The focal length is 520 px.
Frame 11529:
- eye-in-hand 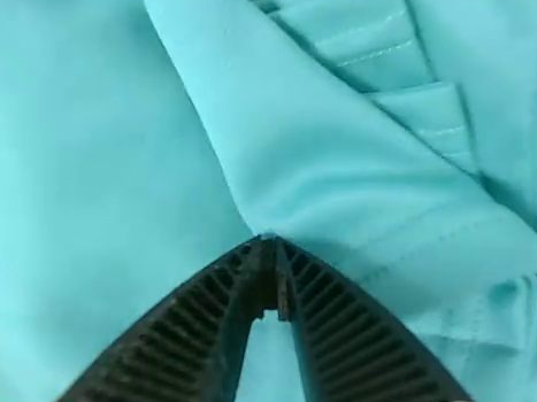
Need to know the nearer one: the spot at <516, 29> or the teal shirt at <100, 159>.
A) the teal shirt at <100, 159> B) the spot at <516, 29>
B)
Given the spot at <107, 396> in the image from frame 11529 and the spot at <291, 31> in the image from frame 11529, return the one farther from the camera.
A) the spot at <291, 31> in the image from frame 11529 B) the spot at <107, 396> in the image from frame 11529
A)
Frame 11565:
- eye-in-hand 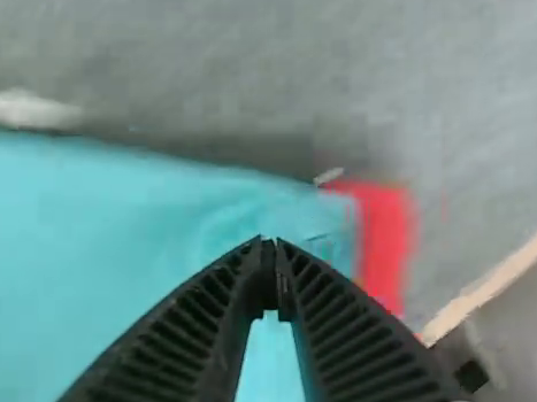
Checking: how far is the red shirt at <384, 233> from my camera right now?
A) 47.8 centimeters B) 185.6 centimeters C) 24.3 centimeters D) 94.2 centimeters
C)
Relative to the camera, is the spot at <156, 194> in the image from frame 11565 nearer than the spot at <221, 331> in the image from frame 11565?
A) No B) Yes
A)
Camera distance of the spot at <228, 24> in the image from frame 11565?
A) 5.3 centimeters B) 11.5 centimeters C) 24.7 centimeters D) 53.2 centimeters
C)
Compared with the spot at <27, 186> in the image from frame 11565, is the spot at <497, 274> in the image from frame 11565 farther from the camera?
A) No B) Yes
B)
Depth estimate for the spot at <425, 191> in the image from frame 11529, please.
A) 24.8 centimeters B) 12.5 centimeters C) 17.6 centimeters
B)
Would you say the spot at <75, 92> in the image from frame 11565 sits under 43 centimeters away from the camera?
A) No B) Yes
B)
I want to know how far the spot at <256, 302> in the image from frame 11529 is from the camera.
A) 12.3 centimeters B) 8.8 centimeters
A)
